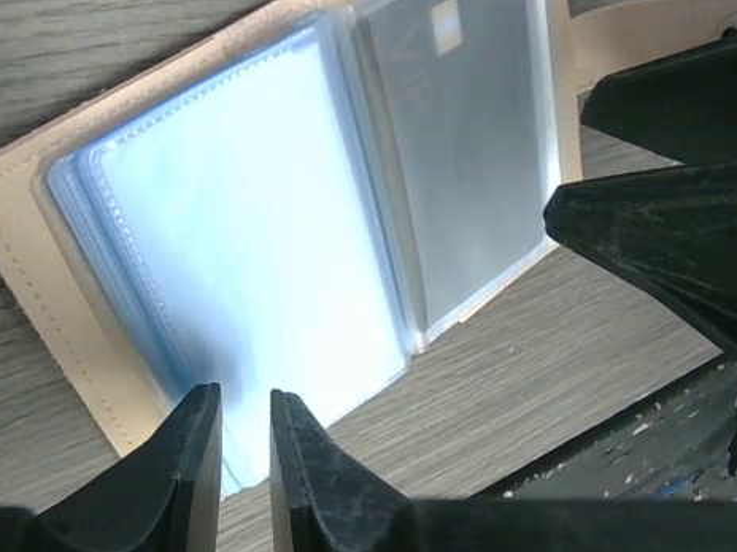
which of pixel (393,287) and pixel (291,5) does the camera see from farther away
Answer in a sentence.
That would be pixel (393,287).

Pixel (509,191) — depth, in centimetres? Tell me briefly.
About 20.0 centimetres from the camera.

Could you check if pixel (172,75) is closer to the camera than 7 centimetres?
No.

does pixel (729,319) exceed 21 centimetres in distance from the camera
No.

